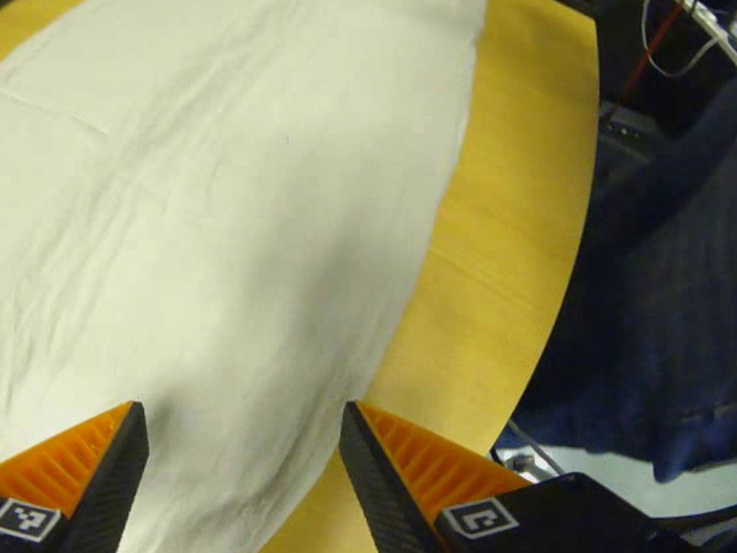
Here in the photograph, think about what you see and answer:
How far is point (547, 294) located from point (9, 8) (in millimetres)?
558

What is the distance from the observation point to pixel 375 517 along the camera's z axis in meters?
0.105

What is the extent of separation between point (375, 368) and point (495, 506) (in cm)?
11.8

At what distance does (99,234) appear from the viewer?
0.176 meters

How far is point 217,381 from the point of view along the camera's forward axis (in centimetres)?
17.1

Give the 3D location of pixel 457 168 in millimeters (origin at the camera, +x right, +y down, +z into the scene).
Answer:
(56, -71, 246)

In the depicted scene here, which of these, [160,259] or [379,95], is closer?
[160,259]

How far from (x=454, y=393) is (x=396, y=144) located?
158 millimetres

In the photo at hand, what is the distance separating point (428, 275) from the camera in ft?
0.715

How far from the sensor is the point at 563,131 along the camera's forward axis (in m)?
0.289

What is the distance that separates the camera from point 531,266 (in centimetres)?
23.7

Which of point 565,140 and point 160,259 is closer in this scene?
point 160,259

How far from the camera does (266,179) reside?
0.208 meters

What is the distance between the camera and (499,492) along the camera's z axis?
0.095m

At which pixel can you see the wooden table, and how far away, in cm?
[521,189], 25.4 cm

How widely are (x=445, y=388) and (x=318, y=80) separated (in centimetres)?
21.7

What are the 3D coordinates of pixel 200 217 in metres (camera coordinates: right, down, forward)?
(-0.082, -0.033, 0.193)
